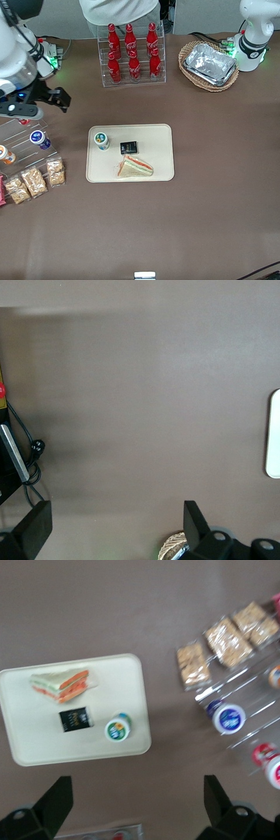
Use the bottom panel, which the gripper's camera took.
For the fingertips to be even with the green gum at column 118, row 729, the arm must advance 360 mm.
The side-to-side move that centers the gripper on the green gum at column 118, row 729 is 74 mm to the left.
